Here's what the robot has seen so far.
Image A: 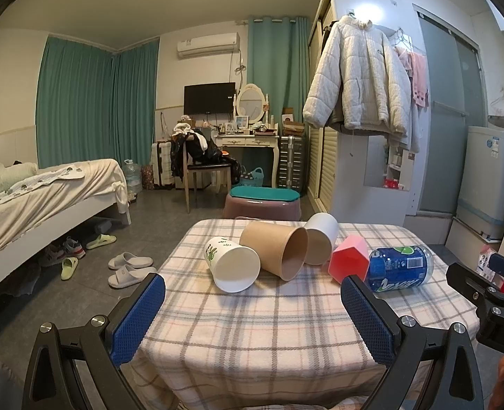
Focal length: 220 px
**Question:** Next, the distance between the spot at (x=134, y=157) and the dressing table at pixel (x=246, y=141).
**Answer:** ~2031mm

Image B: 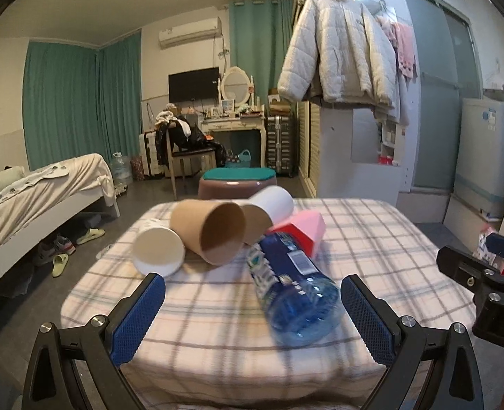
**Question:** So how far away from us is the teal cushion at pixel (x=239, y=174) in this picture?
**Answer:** ~889mm

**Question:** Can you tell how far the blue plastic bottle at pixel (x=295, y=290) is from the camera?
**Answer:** ~147mm

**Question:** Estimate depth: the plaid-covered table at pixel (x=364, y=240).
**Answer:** ~319mm

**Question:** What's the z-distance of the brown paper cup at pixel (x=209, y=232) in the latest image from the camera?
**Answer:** ~347mm

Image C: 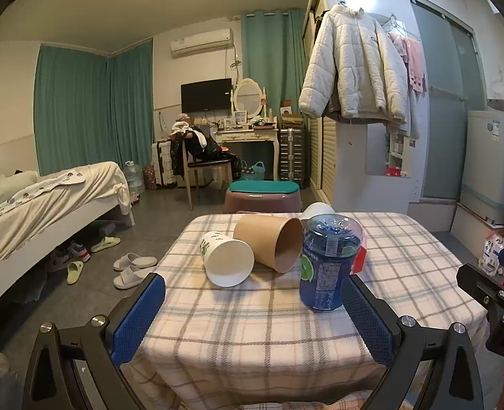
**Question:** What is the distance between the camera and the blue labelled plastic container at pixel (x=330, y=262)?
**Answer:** ~210mm

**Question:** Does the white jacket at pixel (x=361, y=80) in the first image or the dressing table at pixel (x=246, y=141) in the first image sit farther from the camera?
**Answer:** the dressing table

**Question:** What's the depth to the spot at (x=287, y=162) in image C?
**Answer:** ~2418mm

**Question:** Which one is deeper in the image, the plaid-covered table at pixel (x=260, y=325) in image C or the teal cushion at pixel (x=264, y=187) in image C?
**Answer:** the teal cushion

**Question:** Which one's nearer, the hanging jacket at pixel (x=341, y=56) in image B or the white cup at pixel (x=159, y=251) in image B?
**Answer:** the white cup

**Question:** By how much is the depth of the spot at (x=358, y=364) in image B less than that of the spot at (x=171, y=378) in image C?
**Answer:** 60mm

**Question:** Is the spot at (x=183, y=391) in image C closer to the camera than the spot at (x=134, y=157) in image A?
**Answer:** yes

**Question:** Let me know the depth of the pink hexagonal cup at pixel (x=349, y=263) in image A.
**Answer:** ~294mm

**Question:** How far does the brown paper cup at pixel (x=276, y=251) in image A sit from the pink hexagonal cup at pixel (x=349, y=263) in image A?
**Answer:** ~117mm

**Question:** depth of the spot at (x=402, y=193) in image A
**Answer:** ~1241mm

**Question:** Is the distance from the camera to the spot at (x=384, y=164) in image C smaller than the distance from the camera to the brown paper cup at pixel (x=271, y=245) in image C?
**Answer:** no

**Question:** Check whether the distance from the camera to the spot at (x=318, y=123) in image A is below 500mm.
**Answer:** no

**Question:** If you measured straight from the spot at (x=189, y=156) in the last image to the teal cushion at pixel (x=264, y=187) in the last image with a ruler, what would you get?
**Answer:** ~1205mm

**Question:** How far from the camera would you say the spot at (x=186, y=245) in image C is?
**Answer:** ~410mm

